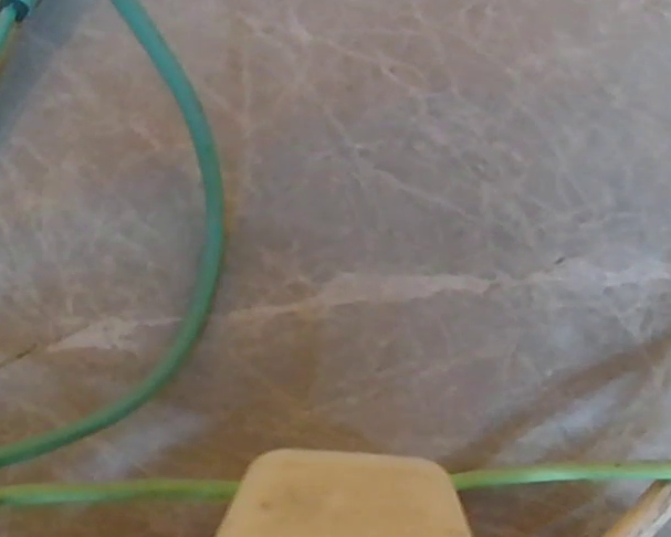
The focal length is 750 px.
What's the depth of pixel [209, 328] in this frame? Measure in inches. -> 5.7 in
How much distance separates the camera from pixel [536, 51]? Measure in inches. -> 5.8 in
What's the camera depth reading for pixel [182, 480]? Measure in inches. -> 5.6 in
